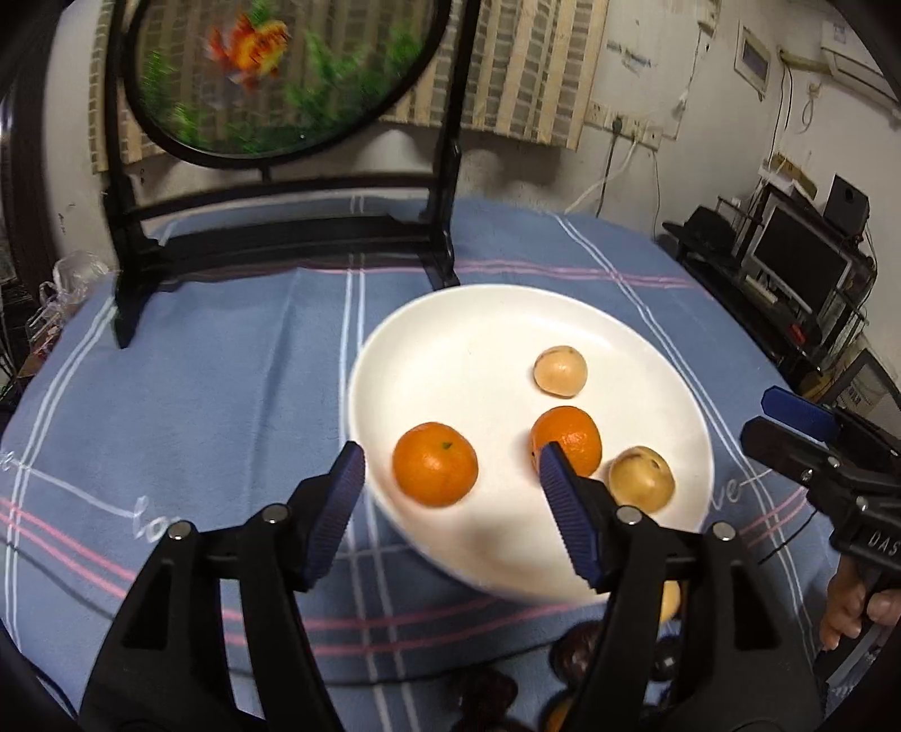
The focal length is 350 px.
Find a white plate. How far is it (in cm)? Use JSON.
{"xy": [479, 338], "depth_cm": 27.5}
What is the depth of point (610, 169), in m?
0.926
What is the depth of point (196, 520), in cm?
14.0
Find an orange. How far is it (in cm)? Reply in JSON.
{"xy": [435, 471], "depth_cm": 15.7}
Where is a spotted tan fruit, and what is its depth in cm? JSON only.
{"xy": [641, 479], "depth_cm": 16.5}
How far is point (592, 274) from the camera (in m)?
0.385
